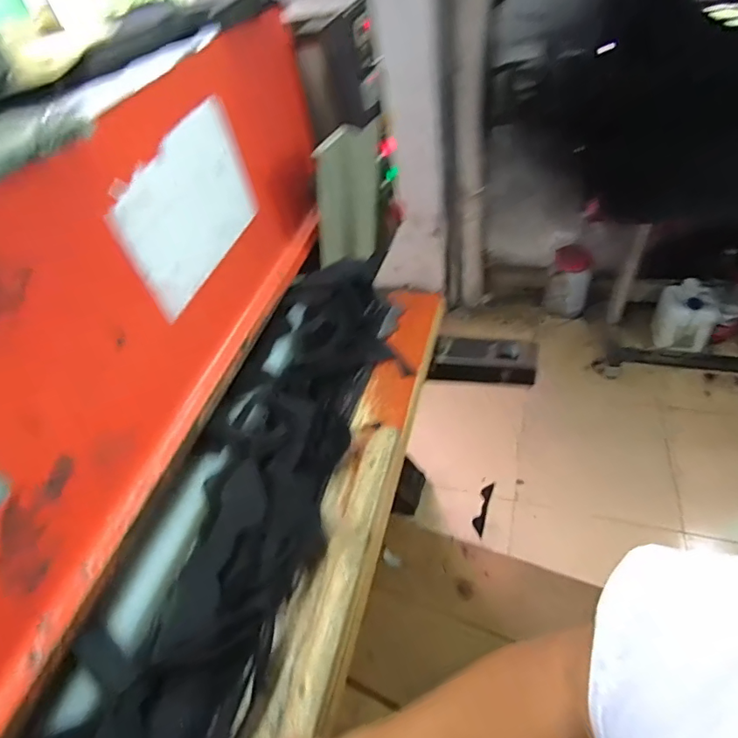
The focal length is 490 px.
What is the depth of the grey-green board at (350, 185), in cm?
89.7
